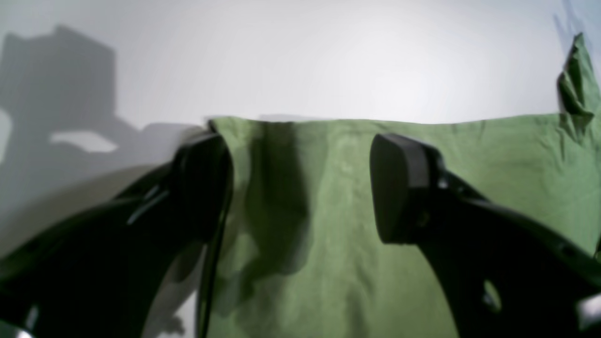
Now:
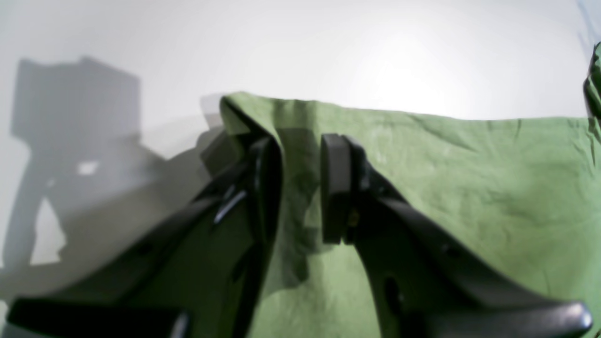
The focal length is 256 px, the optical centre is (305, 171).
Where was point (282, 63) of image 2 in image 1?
[243, 76]
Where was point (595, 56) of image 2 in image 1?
[574, 48]
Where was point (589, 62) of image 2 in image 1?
[567, 55]
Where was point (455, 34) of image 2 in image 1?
[427, 35]
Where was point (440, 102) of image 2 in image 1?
[407, 107]
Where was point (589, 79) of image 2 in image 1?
[564, 72]
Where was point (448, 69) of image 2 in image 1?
[417, 73]
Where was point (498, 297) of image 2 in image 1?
on the gripper
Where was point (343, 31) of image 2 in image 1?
[308, 38]
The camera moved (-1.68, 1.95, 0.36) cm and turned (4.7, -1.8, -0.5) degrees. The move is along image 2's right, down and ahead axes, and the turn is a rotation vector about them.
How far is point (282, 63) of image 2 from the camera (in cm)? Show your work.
Same point in image 1: (243, 76)
Lens distortion: small
Corrected for the turn = (243, 76) rotated by (-4.7, 1.8, 0.5) degrees = (254, 99)
Disparity in y = 99 - 63 = 36 px
Pixels from centre = 99 - 171 = -72 px
Depth = (focal length · move down - pixels from centre · move ahead) / disparity = (256 · 1.95 - (-72) · 0.36) / 36 = (499.2 - (-25.92)) / 36 = 525.12 / 36 = 14.6 cm
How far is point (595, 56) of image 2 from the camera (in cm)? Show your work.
Same point in image 1: (574, 48)
Lens distortion: too large to triangulate
Estimated depth ≈ 30.3 cm
